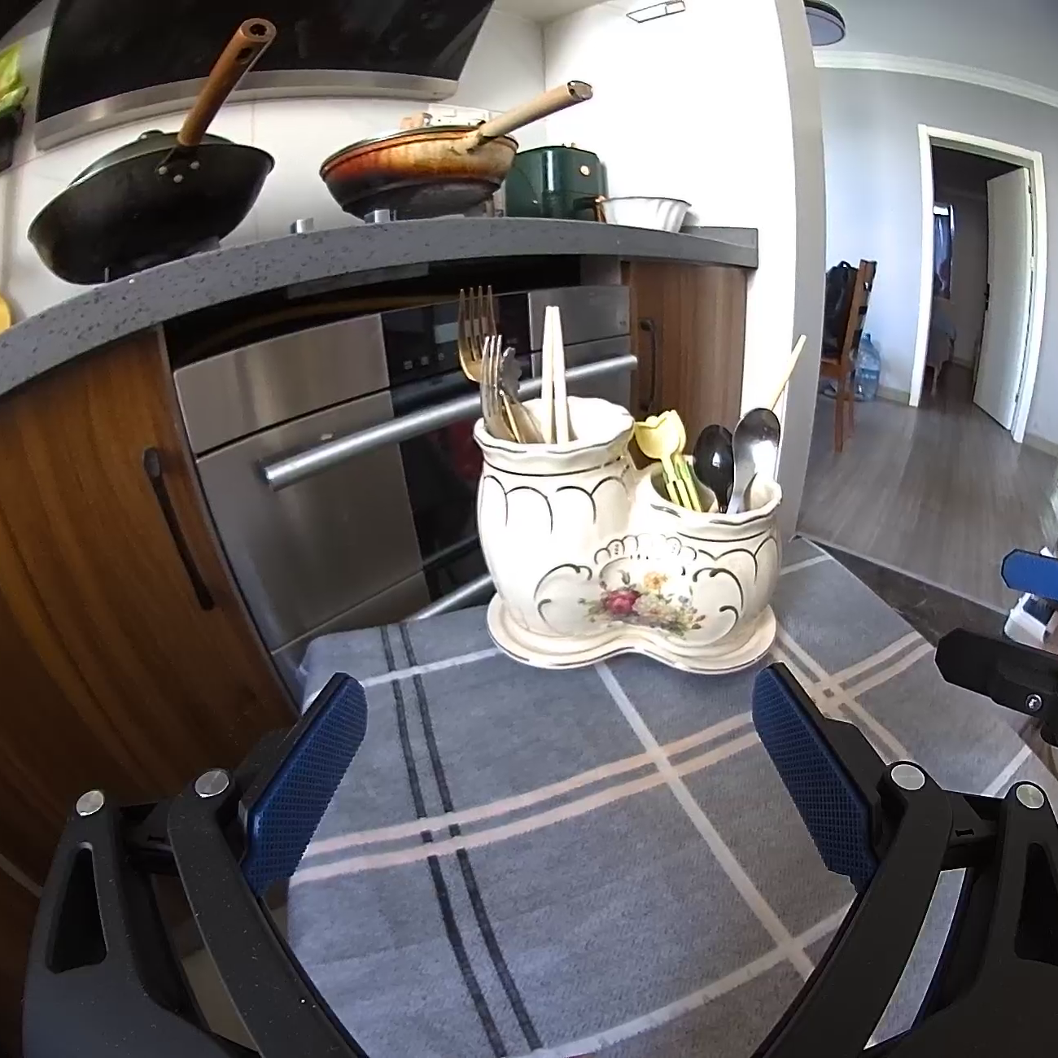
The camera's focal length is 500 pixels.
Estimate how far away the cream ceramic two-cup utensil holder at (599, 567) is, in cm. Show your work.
Actual size ≈ 16.0 cm
Edge pixels: (478, 529), (779, 539)
Apparent size = √((779 − 478)² + (539 − 529)²) = 301 px
Distance from the camera = focal length × actual size / apparent size = 500 × 16.0 / 301 = 26.6 cm
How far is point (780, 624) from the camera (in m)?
0.330
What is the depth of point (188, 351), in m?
0.307
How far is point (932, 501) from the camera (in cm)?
154.4
